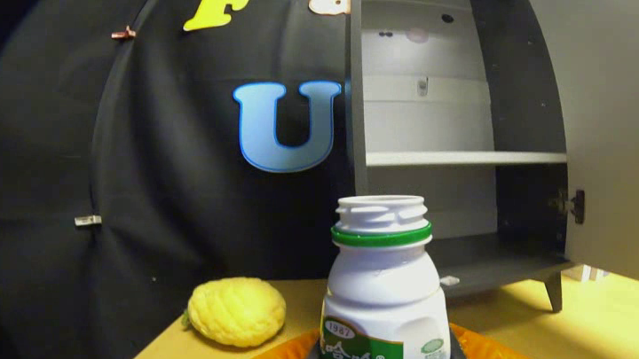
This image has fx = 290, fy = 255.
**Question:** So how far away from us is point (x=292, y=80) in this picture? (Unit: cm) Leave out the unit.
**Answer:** 82.3

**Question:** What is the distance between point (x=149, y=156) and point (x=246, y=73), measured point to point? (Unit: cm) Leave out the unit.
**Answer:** 42.6

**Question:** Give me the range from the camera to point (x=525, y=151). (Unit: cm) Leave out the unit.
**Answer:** 48.3

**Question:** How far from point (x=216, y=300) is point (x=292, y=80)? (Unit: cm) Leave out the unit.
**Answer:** 69.9

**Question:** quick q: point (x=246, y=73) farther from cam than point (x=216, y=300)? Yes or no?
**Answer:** yes

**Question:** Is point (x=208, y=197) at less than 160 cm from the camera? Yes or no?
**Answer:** yes

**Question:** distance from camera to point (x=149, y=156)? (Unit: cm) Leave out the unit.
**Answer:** 80.7

